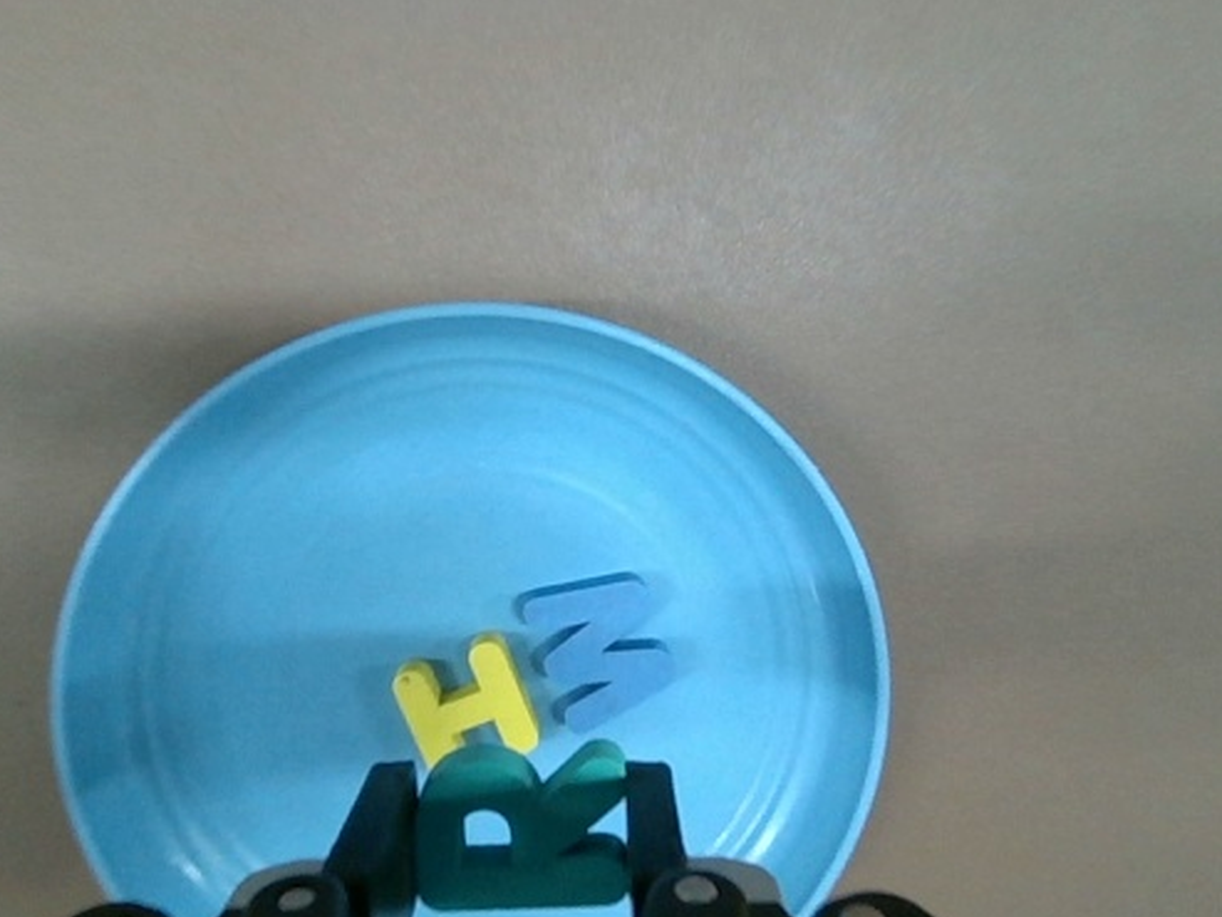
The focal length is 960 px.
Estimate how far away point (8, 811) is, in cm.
25.1
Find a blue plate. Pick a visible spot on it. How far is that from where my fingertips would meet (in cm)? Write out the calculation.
Where the fingertips would meet: at (519, 809), depth ≈ 16.4 cm
Blue plate: at (355, 506), depth ≈ 23.6 cm
Forward = object depth − fingertip depth = 23.6 − 16.4 = 7.2 cm
Right of the fingertips ≈ -4.5 cm
Down from the fingertips ≈ -4.8 cm
Distance = √(forward² + right² + down²) = √(7.2² + (-4.5)² + (-4.8)²) = 9.8 cm
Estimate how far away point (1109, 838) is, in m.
0.273
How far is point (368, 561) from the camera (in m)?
0.239
